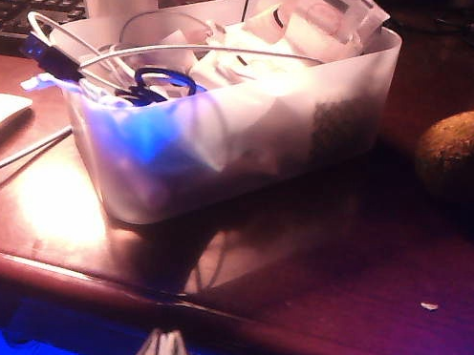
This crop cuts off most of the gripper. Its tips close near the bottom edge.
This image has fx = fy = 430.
The kiwi seen at (461, 152) is located 234 mm from the end effector's fingertips.
